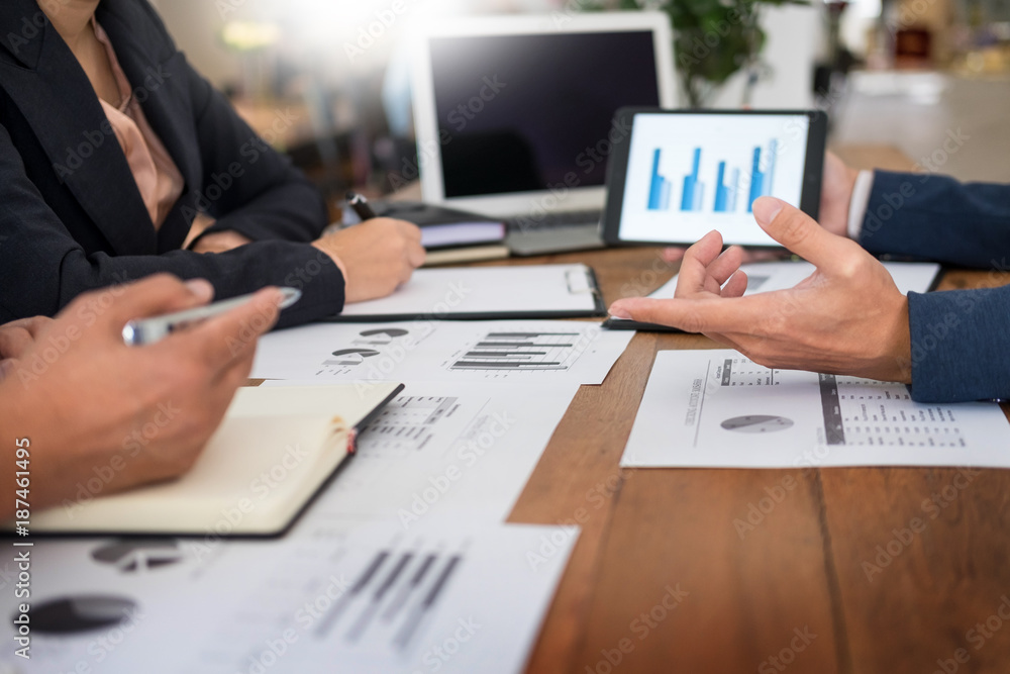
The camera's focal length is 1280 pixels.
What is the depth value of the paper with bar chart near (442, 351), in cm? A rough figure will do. 98 centimeters.
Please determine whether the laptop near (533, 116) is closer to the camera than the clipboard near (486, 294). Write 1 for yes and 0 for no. 0
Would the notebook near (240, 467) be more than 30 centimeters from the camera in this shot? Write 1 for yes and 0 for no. 1
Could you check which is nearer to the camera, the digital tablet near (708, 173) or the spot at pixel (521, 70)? The digital tablet near (708, 173).
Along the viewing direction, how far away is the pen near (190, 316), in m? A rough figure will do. 0.70 meters.
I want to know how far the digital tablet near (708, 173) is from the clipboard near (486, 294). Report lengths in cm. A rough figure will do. 24 centimeters.
